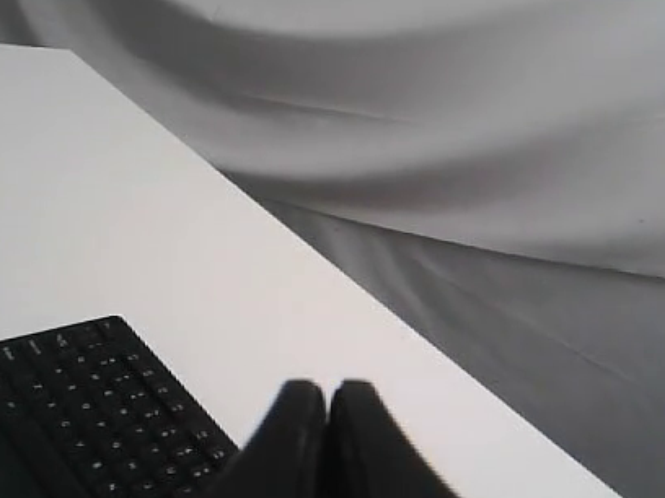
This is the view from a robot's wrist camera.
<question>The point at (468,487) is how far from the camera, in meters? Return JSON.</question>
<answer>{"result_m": 0.62}</answer>
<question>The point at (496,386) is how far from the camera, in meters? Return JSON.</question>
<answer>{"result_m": 1.35}</answer>
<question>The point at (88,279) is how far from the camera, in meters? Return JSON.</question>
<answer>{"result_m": 0.68}</answer>
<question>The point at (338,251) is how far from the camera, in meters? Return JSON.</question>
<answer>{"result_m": 1.49}</answer>
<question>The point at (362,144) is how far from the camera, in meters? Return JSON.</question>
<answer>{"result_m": 1.40}</answer>
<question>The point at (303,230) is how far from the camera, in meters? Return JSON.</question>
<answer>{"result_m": 1.53}</answer>
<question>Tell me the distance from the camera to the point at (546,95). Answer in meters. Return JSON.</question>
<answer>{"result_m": 1.20}</answer>
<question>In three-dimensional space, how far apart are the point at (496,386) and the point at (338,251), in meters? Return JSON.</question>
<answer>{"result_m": 0.37}</answer>
